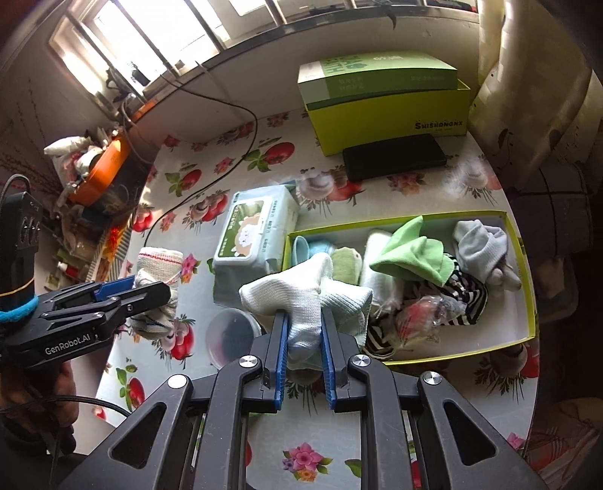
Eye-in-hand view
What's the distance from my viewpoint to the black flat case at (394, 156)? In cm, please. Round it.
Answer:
Looks like 31 cm.
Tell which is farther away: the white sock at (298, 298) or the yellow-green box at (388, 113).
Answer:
The more distant is the yellow-green box.
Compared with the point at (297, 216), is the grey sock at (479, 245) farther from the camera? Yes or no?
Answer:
no
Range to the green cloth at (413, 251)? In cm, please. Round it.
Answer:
It's roughly 19 cm from the lens.
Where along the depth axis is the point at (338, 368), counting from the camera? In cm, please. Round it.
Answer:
8 cm from the camera.
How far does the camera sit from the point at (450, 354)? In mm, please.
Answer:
It's 188 mm away.
